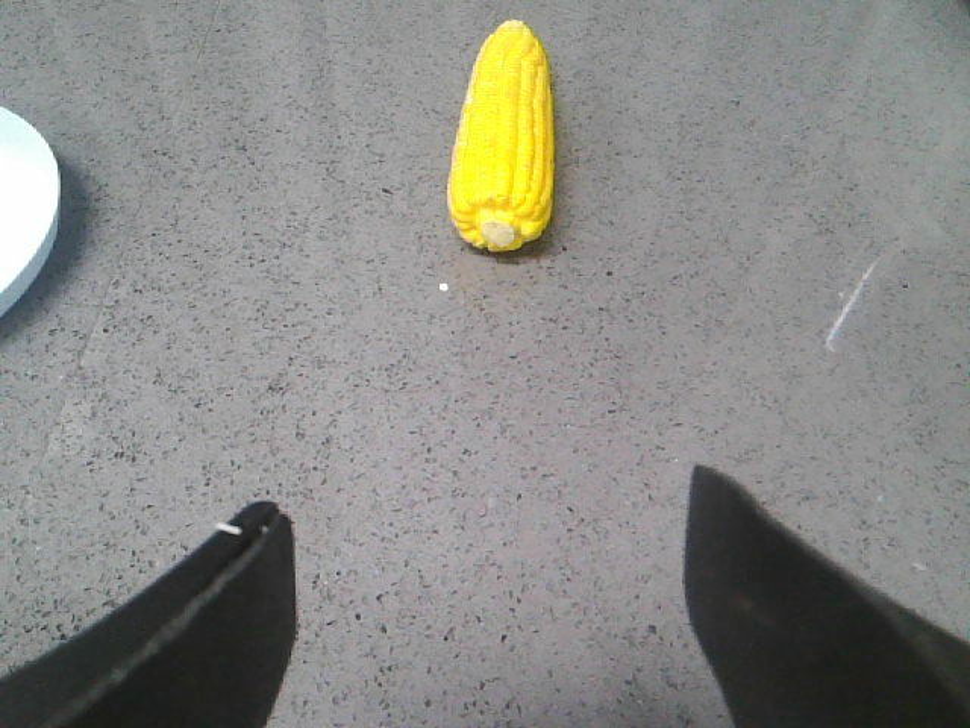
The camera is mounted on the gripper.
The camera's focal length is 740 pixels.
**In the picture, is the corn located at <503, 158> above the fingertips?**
yes

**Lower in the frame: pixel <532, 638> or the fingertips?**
pixel <532, 638>

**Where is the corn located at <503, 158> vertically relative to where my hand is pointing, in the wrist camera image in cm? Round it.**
3 cm up

